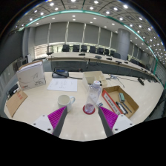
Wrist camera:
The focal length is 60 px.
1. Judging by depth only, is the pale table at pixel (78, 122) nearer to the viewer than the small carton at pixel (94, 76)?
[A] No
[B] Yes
[B]
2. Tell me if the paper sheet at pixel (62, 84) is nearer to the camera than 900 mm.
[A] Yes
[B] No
[A]
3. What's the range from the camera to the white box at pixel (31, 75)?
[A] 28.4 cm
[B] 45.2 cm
[B]
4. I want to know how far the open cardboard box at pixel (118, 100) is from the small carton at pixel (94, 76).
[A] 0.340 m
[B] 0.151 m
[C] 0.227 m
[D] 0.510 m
[A]
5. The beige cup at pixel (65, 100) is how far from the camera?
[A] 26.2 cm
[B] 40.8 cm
[B]
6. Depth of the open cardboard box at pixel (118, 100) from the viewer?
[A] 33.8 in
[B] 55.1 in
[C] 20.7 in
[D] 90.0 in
[C]
